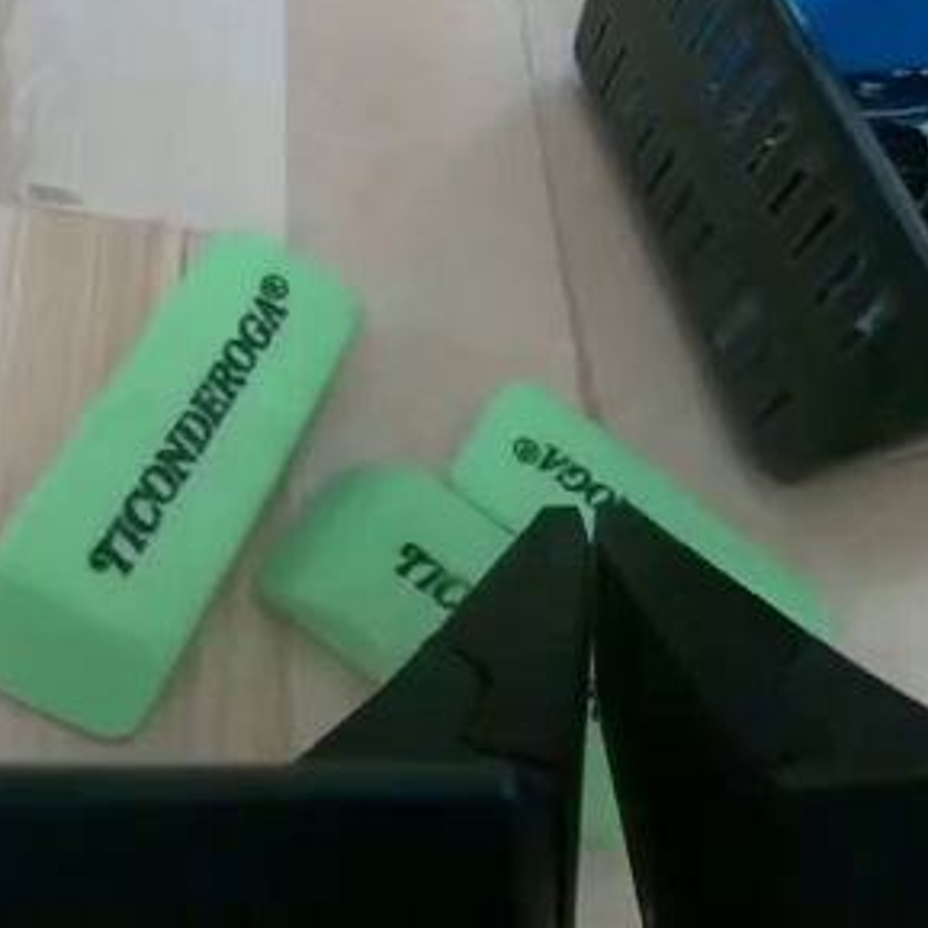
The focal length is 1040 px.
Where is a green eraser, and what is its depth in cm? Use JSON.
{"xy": [126, 528], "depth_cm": 10.9}
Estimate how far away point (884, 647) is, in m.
0.156
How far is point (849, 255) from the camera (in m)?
0.128
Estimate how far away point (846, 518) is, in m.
0.165
